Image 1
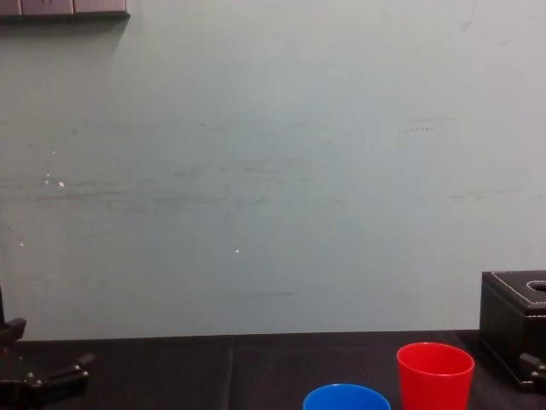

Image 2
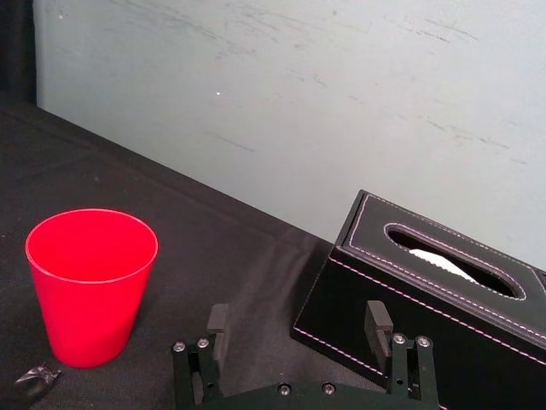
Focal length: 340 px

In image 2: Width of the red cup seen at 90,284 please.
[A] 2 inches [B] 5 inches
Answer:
A
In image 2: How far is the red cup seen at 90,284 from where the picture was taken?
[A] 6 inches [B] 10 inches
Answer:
A
